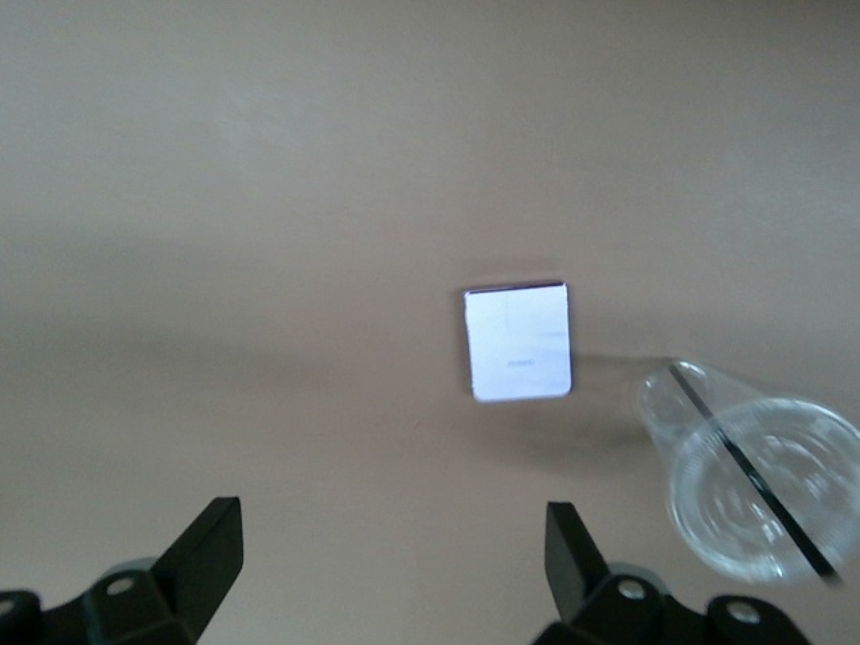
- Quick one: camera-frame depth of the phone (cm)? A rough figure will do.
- 39 centimeters
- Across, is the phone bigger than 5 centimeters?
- Yes
